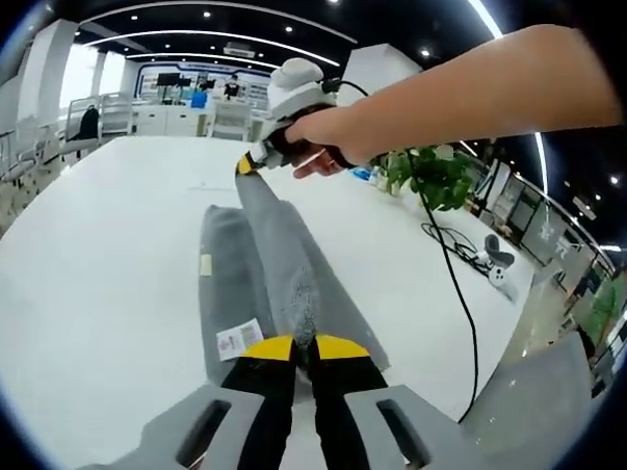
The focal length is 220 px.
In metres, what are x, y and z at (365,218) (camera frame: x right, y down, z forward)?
(0.138, -0.043, 0.573)

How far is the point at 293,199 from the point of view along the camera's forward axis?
1.763 ft

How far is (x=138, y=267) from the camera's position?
21.4cm

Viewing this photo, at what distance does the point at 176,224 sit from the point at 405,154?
2.550 ft

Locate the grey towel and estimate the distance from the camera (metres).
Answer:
(284, 267), 0.150 metres

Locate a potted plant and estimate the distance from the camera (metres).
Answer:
(434, 176), 0.669 metres

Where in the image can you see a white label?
(237,338)

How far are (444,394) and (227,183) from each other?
0.59m

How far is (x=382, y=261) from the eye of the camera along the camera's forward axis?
41.1cm

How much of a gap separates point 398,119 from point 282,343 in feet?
0.59

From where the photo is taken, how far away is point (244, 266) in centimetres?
28.3

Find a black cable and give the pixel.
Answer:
(454,283)

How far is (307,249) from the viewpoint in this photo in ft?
1.19

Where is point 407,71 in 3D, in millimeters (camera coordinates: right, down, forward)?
(1616, -2830, 2764)

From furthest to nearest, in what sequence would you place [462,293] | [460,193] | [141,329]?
[460,193]
[462,293]
[141,329]

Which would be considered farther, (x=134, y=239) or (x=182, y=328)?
(x=134, y=239)

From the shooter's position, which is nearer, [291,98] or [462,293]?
[291,98]

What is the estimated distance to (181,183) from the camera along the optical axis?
0.44 m

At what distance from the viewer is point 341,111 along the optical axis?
0.19 m

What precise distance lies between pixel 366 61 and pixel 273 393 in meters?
4.39

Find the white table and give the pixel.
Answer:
[102, 242]

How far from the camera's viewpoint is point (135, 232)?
259 millimetres
